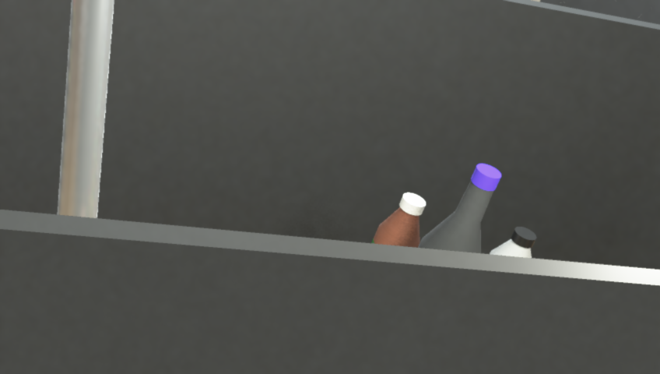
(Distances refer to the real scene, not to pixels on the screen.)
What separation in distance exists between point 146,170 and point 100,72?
63.7 cm

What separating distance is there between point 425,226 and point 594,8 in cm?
313.1

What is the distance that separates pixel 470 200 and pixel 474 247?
0.06m

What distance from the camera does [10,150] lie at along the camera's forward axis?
2074mm

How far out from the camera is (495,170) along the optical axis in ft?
5.72

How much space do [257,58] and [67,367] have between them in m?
1.23

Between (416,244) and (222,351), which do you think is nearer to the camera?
(222,351)

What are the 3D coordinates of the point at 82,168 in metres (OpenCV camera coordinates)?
(-0.255, -0.019, 1.578)

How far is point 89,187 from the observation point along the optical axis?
159.1 centimetres

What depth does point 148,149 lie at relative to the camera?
2.15m

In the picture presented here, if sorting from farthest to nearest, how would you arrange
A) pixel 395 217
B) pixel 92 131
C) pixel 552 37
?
pixel 552 37 → pixel 395 217 → pixel 92 131

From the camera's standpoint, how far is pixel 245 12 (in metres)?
2.08

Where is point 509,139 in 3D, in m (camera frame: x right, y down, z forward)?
(0.279, -0.074, 2.382)

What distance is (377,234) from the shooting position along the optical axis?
1.91 m

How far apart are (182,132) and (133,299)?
1242 mm

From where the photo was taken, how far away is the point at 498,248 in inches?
78.19

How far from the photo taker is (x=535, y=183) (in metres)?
2.46

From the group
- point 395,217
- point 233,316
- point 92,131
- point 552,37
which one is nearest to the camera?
point 233,316

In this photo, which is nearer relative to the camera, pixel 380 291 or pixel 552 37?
pixel 380 291

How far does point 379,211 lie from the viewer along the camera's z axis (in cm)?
237.1

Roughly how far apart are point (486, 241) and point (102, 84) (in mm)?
1074

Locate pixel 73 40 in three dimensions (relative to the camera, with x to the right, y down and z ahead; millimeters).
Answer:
(-255, -146, 1527)
